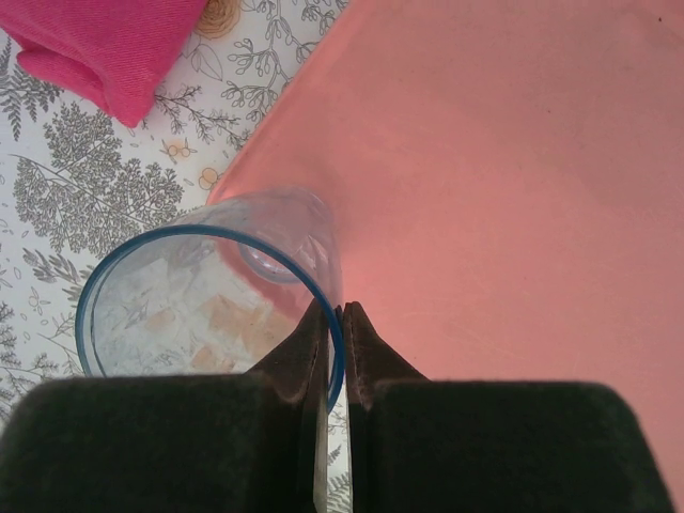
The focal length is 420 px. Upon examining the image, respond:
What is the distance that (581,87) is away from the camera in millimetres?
227

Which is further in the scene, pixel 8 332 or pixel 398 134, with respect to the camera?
pixel 8 332

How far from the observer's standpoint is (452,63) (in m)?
0.236

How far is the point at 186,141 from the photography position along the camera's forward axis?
0.275m

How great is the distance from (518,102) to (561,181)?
0.051 m

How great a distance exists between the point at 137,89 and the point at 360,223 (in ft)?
0.505

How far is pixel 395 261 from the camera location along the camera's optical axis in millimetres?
260

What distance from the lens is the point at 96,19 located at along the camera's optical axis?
23.1cm

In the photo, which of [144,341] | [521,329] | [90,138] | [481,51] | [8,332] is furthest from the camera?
[8,332]

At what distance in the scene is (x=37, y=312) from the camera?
317 millimetres

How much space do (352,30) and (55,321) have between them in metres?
0.297

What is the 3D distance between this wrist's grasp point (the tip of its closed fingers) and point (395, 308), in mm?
121

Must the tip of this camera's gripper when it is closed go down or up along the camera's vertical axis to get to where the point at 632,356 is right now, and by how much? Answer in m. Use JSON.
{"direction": "down", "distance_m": 0.041}

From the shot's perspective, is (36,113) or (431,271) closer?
(431,271)

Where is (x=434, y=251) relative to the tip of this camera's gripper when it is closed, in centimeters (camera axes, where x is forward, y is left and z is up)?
(10.6, -5.6, 2.1)

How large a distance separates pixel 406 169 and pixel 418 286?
72 mm

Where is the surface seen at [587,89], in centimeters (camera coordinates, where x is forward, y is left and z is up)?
(22.7, -13.2, 9.0)

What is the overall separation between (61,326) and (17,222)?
3.27 inches

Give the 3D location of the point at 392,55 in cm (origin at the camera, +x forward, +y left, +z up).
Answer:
(24.1, -2.8, 11.5)

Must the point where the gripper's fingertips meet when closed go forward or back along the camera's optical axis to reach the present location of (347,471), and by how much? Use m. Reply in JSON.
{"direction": "back", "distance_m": 0.085}

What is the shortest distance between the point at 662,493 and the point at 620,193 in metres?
0.244

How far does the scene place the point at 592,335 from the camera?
0.247 metres

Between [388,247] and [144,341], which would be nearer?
[144,341]

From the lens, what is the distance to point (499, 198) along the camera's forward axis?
0.244 meters

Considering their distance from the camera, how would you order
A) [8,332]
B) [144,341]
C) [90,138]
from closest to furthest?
1. [144,341]
2. [90,138]
3. [8,332]

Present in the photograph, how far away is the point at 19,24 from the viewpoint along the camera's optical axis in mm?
241

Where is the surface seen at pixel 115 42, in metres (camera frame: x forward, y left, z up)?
(0.234, 0.128, 0.120)
